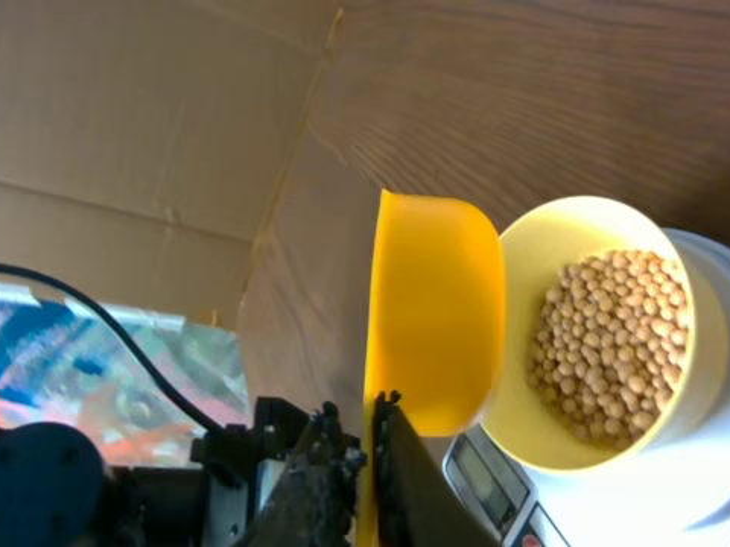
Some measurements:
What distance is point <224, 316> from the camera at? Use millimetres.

about 1065 millimetres

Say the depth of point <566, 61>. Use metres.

about 0.365 metres

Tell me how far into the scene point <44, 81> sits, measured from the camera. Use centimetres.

about 76.1 centimetres

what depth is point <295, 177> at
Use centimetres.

about 89.6 centimetres

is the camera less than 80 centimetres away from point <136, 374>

nope

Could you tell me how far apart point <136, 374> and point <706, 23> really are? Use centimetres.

about 110.4 centimetres

